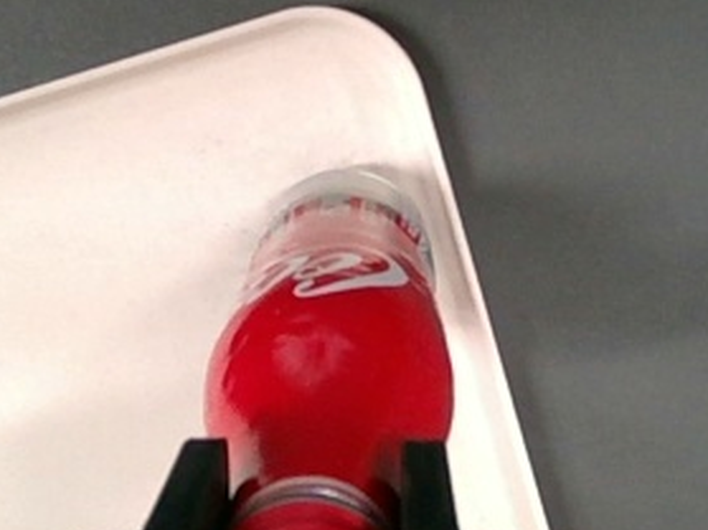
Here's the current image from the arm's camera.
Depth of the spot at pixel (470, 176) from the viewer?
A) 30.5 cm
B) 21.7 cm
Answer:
A
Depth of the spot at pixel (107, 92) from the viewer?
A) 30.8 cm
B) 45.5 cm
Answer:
A
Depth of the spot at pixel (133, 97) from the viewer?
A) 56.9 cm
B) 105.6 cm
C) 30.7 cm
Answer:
C
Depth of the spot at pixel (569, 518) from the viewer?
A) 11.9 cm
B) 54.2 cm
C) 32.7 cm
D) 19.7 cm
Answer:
C
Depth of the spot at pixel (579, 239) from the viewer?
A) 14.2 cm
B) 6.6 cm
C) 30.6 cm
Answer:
C
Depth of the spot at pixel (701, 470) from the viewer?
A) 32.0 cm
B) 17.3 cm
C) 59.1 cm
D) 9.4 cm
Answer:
A
